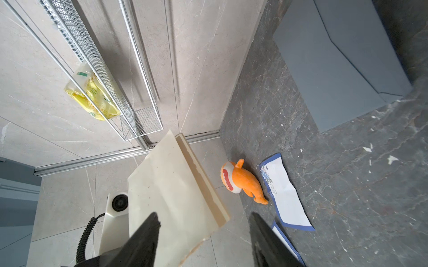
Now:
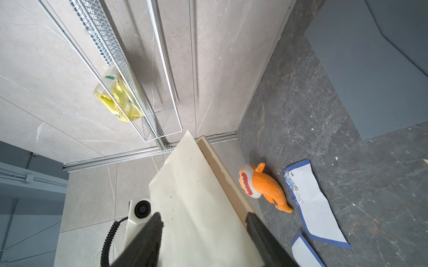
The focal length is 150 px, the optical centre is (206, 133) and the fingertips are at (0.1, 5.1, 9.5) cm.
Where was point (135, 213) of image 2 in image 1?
[112, 207]
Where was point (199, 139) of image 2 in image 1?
[177, 136]
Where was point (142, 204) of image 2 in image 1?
[120, 198]
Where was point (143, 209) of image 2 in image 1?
[120, 202]
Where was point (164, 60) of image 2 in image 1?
[140, 57]
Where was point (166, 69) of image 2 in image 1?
[142, 66]
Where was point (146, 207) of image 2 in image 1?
[123, 200]
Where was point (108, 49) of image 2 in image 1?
[77, 45]
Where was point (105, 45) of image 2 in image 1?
[74, 40]
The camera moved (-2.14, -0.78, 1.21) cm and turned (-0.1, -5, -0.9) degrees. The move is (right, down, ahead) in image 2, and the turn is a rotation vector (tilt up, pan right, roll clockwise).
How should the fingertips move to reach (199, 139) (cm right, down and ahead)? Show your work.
Same point in image 1: (177, 136)
Lens distortion: small
With the camera's turn undone = (177, 136) rotated by (0.1, 5, 0.9) degrees = (190, 135)
Shift in x = 190 − 199 = -9 px, too small to triangulate
Estimated depth ≈ 16.0 cm
Right of the camera = (x − centre x) × depth / focal length = (199 − 206) × 16.0 / 150 = -0.7 cm
Down from the camera = (y − centre y) × depth / focal length = (139 − 133) × 16.0 / 150 = 0.6 cm
From the fingertips = (right, down, depth) − fingertips = (-0.7, 0.6, 16.0) − (0.1, 5.1, 9.5) = (-0.8, -4.5, 6.5) cm
Between the fingers? no
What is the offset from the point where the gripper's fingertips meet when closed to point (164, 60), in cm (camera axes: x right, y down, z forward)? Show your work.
Same point in image 1: (140, 57)
Lens distortion: small
With the camera's turn undone = (140, 57) rotated by (0.1, 5, 0.9) degrees = (156, 58)
Shift in x = 156 − 164 = -8 px, too small to triangulate
Estimated depth ≈ 26.7 cm
Right of the camera ≈ -7.4 cm
Down from the camera ≈ -12.2 cm
From the fingertips = (right, down, depth) − fingertips = (-7.4, -12.2, 26.7) − (0.1, 5.1, 9.5) = (-7.5, -17.3, 17.2) cm
Between the fingers? no
